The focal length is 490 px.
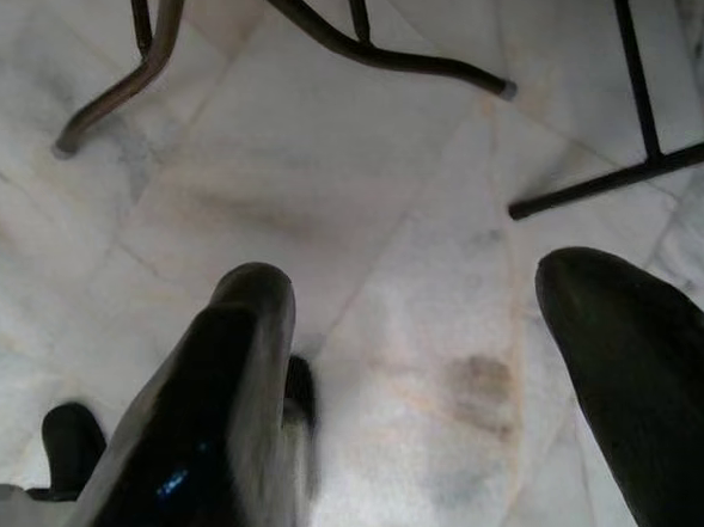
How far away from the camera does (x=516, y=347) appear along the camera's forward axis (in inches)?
24.93

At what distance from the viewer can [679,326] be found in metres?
0.067

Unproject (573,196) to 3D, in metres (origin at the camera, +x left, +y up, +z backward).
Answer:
(-0.265, 0.080, -0.569)

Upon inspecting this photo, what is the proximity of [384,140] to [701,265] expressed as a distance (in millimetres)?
462

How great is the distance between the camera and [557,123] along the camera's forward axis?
671 millimetres

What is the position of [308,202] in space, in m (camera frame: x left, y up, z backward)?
(0.059, 0.085, -0.666)

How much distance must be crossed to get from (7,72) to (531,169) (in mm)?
768

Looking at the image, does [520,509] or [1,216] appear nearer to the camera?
[520,509]

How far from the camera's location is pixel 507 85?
65.6 cm

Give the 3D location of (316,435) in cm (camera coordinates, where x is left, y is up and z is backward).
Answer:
(4.7, -22.6, -63.6)

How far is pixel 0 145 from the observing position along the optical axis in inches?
27.47

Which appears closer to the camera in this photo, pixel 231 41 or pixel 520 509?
pixel 520 509

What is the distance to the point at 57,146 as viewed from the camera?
656 mm

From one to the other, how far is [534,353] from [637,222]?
229mm

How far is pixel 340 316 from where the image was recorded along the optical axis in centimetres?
64.8

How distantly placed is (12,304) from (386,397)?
0.531 metres

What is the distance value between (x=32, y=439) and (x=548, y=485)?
67.9 centimetres

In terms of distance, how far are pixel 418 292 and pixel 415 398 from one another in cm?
13.9

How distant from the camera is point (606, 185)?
536 millimetres

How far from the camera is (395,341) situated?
64.1cm
